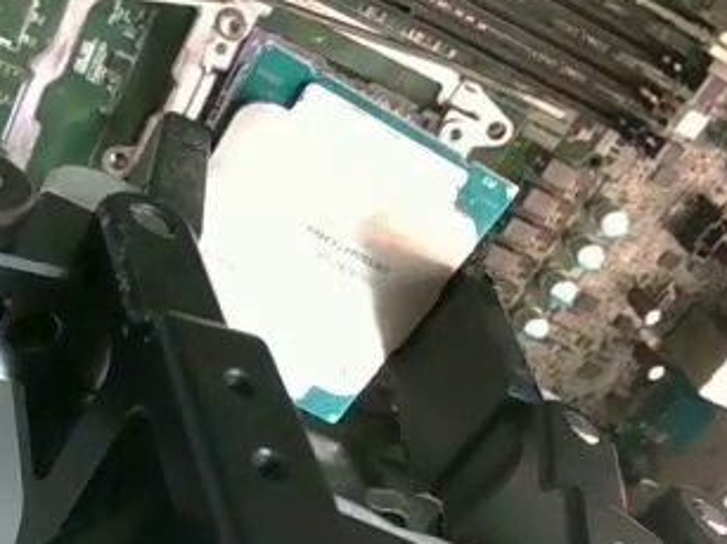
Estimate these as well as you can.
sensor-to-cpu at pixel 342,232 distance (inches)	5.7
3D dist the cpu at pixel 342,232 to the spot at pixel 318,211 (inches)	0.2
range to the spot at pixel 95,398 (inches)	3.8
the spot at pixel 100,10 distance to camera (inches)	9.9
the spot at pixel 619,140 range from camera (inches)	11.3
